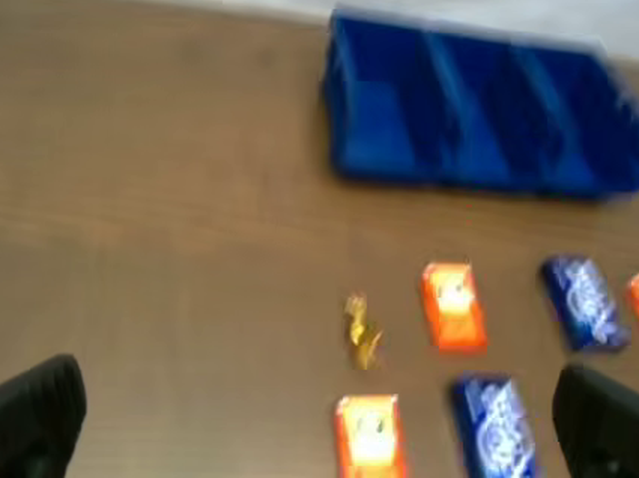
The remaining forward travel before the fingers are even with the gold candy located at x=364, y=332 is 7.6 in.
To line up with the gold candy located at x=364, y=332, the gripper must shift right.
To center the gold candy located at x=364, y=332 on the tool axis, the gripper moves 1.0 in to the right and 6.0 in down.
